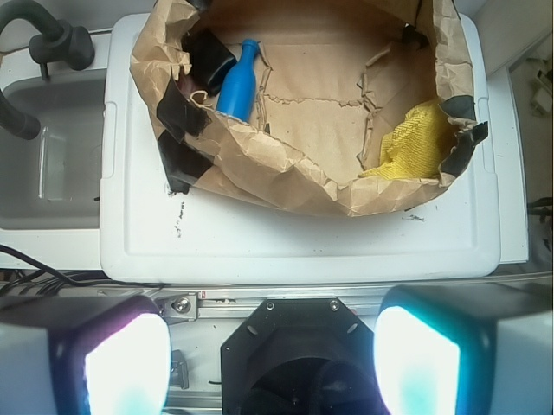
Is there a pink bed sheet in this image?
no
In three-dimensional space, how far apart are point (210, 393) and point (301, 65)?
~13.8 inches
